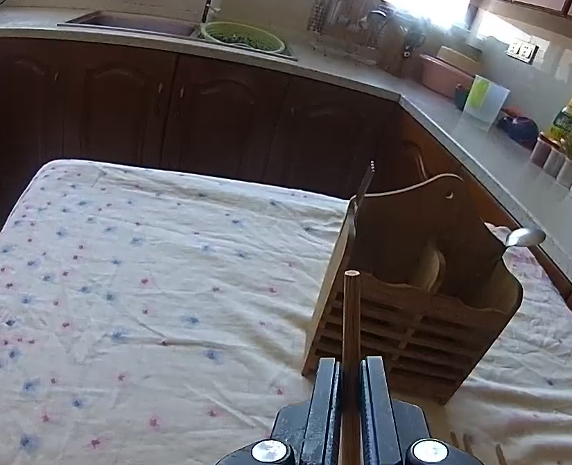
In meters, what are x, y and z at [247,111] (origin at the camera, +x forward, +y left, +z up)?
(1.318, 0.126, 0.381)

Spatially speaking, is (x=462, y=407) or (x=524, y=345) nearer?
(x=462, y=407)

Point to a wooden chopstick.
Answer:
(351,333)

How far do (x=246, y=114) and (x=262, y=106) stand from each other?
55 mm

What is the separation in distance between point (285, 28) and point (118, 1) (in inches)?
28.38

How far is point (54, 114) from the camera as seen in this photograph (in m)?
1.219

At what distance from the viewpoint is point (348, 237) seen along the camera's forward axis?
0.962ft

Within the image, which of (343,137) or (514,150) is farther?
(343,137)

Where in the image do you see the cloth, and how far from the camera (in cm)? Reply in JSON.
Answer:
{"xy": [103, 305], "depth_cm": 36.1}

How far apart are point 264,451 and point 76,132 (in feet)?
4.691

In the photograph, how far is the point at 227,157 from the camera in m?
1.395

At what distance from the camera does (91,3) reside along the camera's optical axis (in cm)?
148.0

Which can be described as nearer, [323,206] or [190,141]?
[323,206]

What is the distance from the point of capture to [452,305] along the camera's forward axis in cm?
29.9

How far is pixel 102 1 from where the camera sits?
4.868ft

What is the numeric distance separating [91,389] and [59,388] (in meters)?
0.027

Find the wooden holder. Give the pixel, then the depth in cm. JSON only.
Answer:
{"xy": [422, 305], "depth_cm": 30.2}

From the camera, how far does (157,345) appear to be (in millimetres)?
341

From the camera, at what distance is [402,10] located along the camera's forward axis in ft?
5.333

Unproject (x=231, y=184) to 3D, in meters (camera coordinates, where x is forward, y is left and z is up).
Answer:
(0.590, 0.076, 0.066)
